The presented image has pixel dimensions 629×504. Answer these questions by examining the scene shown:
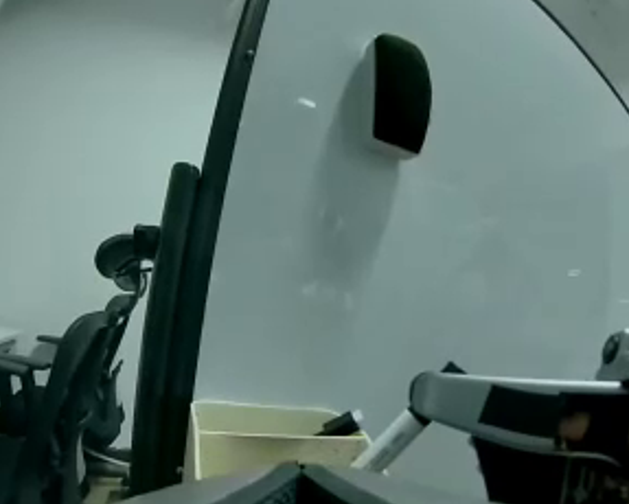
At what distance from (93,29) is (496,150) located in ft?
7.714

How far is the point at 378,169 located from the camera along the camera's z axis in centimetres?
29.8

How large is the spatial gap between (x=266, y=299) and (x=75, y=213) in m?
1.813

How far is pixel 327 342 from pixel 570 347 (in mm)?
424

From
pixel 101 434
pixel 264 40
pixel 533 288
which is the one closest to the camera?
pixel 264 40

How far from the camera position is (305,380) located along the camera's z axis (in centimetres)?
24.9

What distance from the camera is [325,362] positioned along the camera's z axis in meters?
0.258

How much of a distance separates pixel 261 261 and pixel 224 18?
2502 millimetres

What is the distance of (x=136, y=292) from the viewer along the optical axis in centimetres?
112.2

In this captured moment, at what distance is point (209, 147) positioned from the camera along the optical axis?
23.9cm

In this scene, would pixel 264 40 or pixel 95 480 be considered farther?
pixel 95 480

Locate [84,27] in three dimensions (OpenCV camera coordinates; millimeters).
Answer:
(-1355, -1424, 1604)

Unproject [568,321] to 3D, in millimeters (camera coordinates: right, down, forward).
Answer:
(383, 92, 425)

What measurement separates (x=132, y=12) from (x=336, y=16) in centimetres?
228.8

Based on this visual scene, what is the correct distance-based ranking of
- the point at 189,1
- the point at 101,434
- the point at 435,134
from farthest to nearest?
1. the point at 189,1
2. the point at 101,434
3. the point at 435,134

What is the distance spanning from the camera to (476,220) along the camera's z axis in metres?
0.347

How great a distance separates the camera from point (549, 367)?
39.5 centimetres

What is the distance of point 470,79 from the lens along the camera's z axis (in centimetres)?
37.4

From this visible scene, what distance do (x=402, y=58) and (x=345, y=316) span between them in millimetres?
236

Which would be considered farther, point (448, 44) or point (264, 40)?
point (448, 44)

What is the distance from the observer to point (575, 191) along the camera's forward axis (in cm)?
46.6

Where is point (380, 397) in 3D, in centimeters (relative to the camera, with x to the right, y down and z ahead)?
(6.0, 12.9, 27.5)

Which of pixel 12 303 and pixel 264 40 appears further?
pixel 12 303
